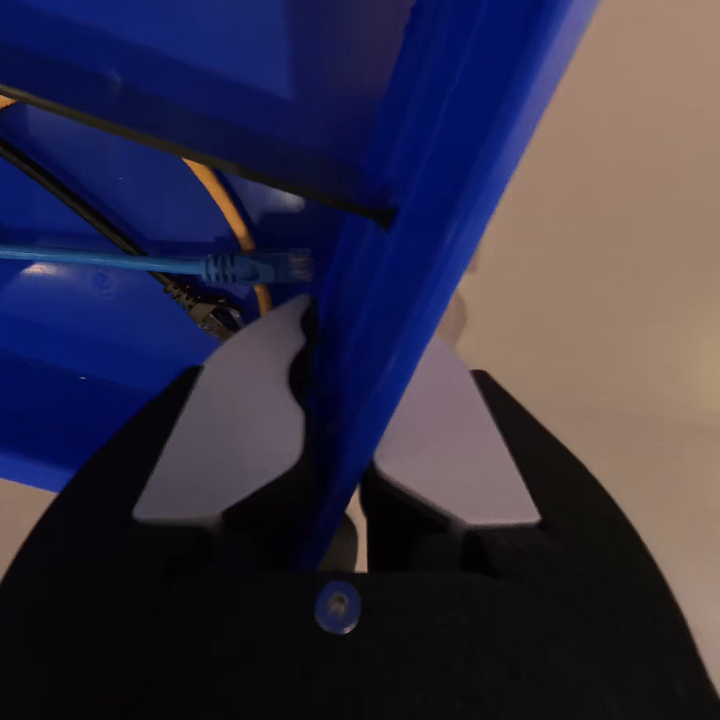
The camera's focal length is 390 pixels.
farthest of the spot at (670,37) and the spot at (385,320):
The spot at (670,37).
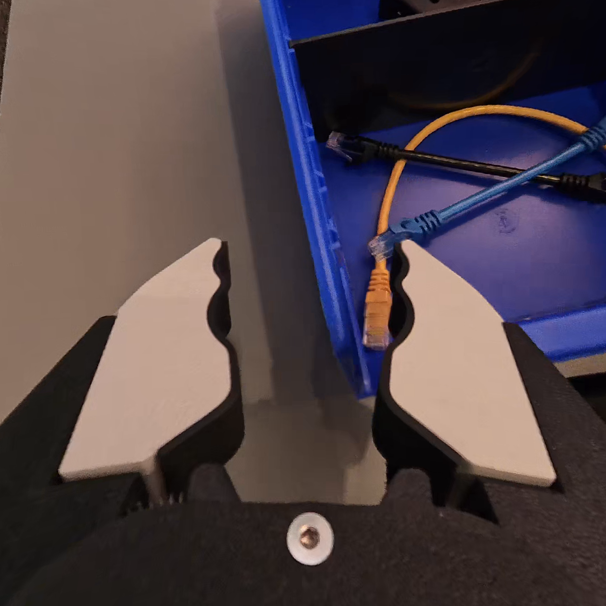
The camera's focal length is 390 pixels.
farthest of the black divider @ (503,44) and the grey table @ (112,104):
The grey table.
